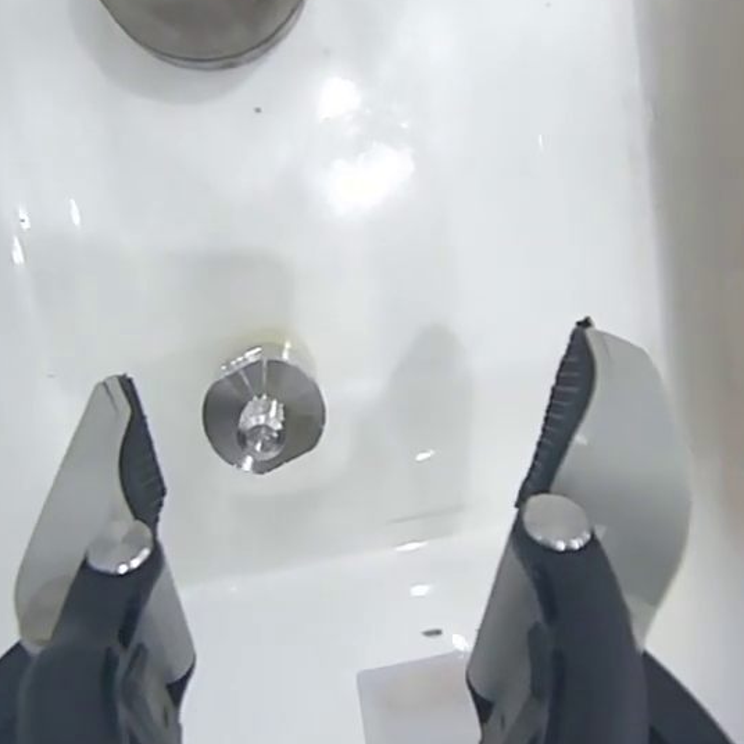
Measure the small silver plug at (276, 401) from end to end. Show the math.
Physical span ~ 2.5 cm
Edge pixels: (208, 438), (316, 381)
Apparent span = sqrt((316 - 208)**2 + (438 - 381)**2) = 122 px
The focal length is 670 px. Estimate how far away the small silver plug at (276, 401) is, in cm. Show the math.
Depth = focal length * physical span / apparent span = 670 * 2.5 / 122 = 13.7 cm
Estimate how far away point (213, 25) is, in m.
0.131
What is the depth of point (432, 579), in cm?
19.3
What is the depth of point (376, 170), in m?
0.171
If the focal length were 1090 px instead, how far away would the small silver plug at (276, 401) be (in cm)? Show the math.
Depth = focal length * physical span / apparent span = 1090 * 2.5 / 122 = 22.3 cm
